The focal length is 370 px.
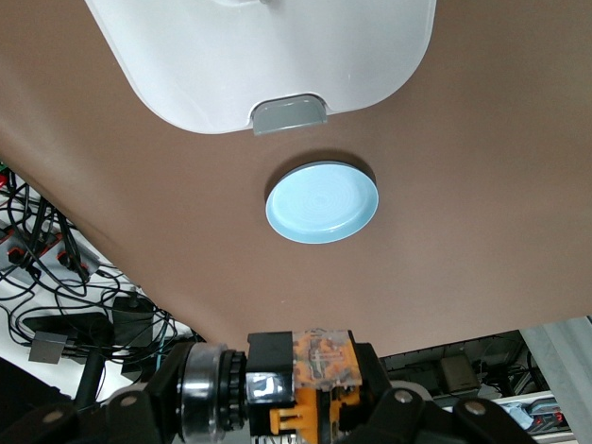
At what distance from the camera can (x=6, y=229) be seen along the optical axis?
604 mm

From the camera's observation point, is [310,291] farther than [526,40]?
Yes

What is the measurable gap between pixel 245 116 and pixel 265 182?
27.0cm

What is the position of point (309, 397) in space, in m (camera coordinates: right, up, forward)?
(0.004, -0.058, 0.119)

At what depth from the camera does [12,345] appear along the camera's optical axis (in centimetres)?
87.9

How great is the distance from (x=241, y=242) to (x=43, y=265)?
34.5 centimetres

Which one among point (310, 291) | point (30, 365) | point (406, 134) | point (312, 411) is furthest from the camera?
point (30, 365)

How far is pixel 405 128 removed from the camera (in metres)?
0.528

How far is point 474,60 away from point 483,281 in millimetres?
608

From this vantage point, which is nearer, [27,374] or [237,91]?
[237,91]

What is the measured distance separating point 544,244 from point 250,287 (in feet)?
2.153

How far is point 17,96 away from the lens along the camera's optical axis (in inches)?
17.29

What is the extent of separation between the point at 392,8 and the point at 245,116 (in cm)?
13.9

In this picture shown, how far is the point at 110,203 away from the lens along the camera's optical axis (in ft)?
1.912

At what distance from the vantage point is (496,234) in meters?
0.753

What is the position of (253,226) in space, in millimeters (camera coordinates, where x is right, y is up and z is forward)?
(-76, -8, 658)

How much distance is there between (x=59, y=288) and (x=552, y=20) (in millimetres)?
948

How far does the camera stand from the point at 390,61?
28.8cm

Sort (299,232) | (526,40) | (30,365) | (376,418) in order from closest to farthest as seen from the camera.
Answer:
(376,418), (526,40), (299,232), (30,365)

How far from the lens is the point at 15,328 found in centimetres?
85.4

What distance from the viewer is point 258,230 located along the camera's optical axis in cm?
66.6

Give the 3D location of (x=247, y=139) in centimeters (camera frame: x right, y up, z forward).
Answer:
(-6.8, 11.7, 51.7)

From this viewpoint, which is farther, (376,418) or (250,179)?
(250,179)
